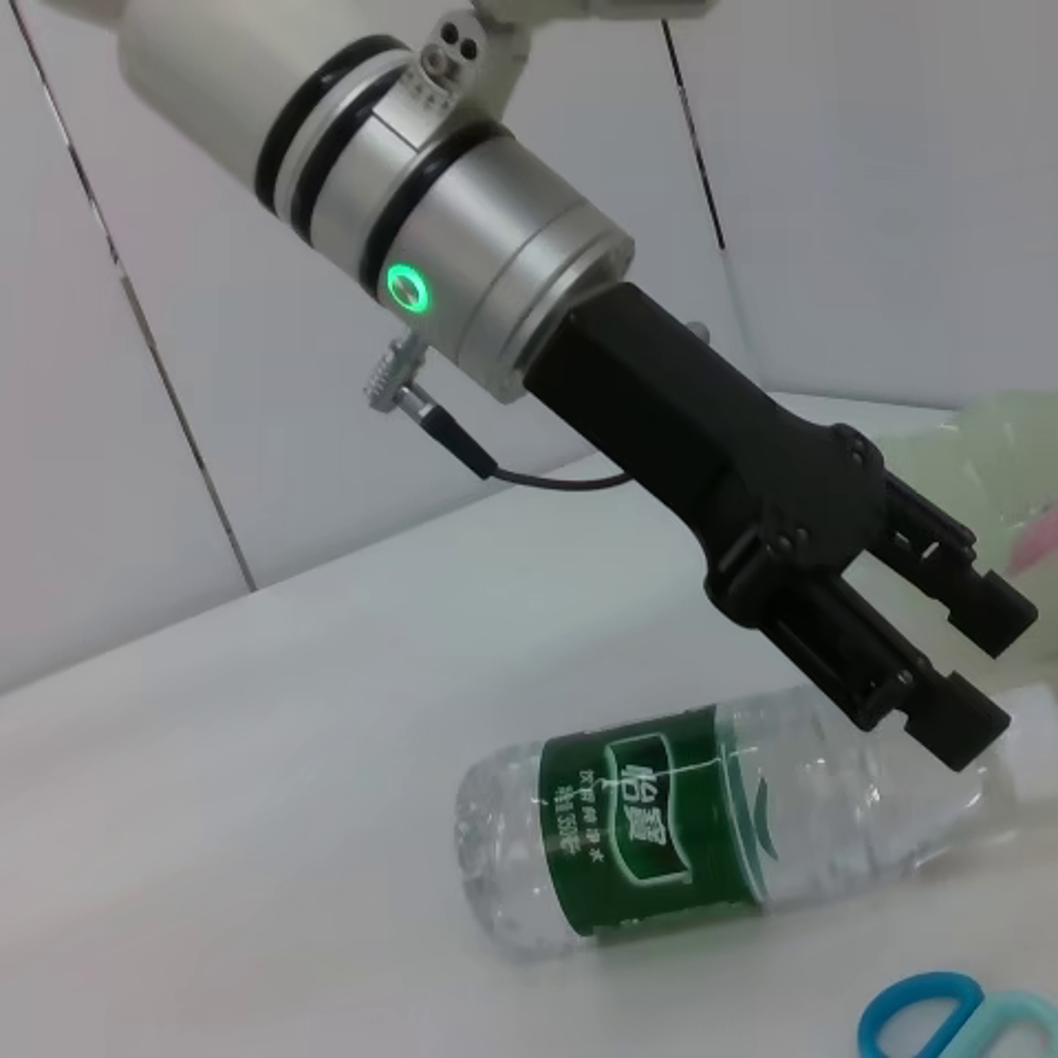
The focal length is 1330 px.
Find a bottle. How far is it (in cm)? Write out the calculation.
Position in the image: (754, 803)
Edge pixels: (742, 702), (783, 907)
Apparent size = √((783 − 742)² + (907 − 702)²) = 209 px
Real size ≈ 6.0 cm
Depth = focal length × real size ÷ apparent size = 1330 × 6.0 ÷ 209 = 38.2 cm
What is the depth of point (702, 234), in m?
0.993
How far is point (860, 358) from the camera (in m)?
0.901
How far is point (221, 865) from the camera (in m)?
0.517
